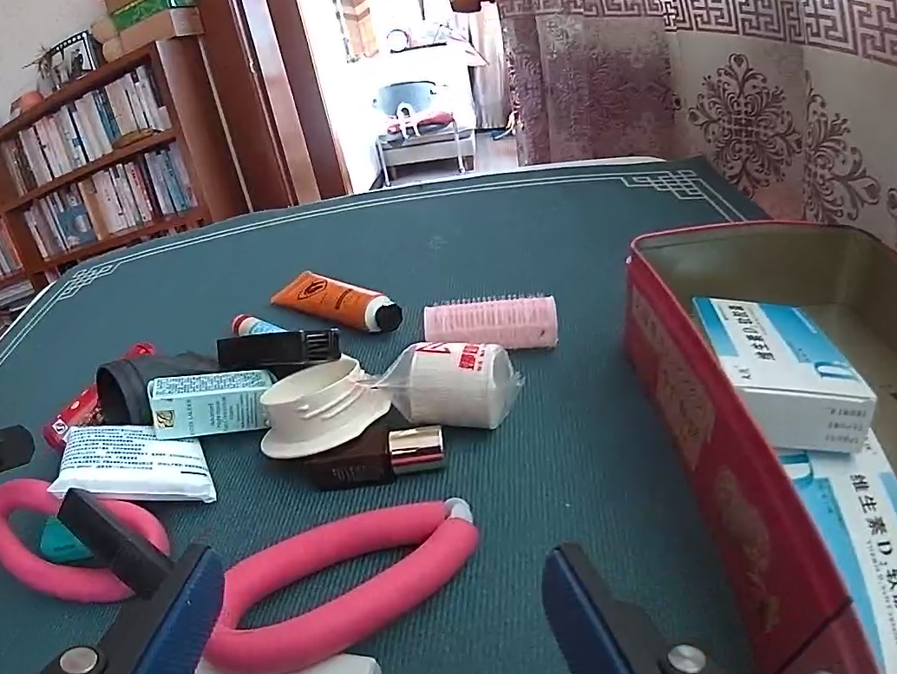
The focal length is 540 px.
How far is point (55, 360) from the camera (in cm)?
41.3
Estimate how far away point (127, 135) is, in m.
1.268
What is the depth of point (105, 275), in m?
0.547
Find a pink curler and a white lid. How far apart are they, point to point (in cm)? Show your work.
Pink curler: at (297, 643), depth ≈ 15.1 cm
White lid: at (322, 407), depth ≈ 22.8 cm
Difference across the image ≈ 7.2 cm
Depth difference = 22.8 - 15.1 = 7.7 cm
Straight-line distance = √(difference across the image² + depth difference²) = √(7.2² + 7.7²) = 10.5 cm
